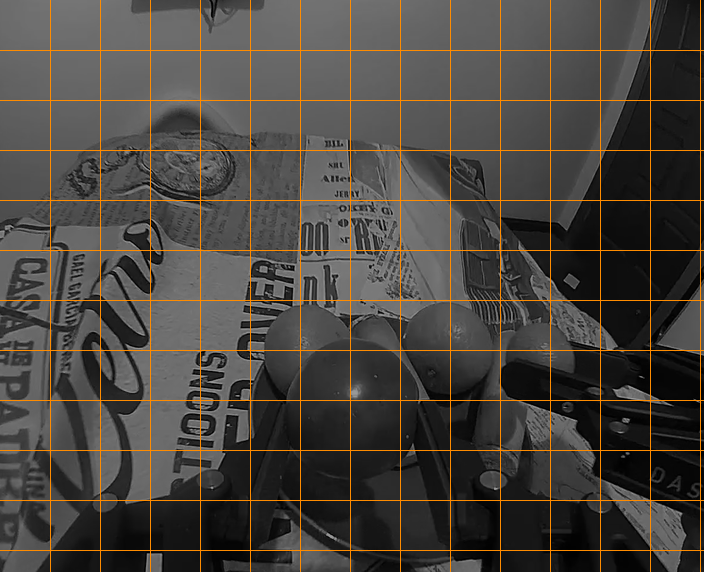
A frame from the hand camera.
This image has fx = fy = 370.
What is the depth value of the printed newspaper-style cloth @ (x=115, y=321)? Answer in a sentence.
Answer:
The z-distance from the camera to the printed newspaper-style cloth @ (x=115, y=321) is 22.5 cm.
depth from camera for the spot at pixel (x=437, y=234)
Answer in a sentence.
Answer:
From the lens, the spot at pixel (x=437, y=234) is about 41.2 cm away.
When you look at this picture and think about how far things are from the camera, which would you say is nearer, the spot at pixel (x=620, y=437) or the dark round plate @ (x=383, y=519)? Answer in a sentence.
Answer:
Looking at the spot at pixel (x=620, y=437) and the dark round plate @ (x=383, y=519), the camera sits closer to the spot at pixel (x=620, y=437).
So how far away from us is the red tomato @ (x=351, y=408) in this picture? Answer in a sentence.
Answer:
Looking through the camera, the red tomato @ (x=351, y=408) is about 10.1 cm away.
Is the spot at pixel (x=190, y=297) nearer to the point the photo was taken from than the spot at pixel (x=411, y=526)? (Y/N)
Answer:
N
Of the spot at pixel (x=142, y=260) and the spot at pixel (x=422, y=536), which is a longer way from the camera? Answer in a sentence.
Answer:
Comparing the spot at pixel (x=142, y=260) with the spot at pixel (x=422, y=536), the object at greater depth is the spot at pixel (x=142, y=260).
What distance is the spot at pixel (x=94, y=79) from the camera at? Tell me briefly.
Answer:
The depth of the spot at pixel (x=94, y=79) is 78.9 cm.
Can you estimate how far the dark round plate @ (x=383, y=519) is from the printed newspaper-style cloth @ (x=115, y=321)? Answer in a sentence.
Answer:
Taking depth into account, the printed newspaper-style cloth @ (x=115, y=321) and the dark round plate @ (x=383, y=519) are 22.4 cm apart.
